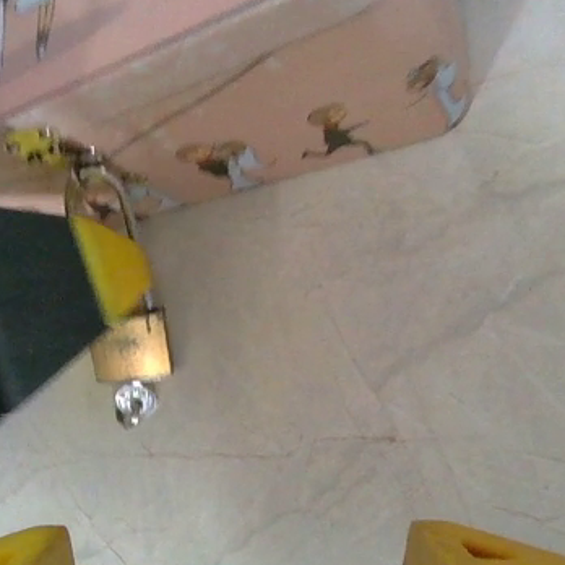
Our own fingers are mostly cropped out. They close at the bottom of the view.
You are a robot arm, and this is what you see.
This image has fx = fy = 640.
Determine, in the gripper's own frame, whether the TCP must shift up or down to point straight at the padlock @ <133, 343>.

down

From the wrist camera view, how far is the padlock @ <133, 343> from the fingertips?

roughly 0.154 m

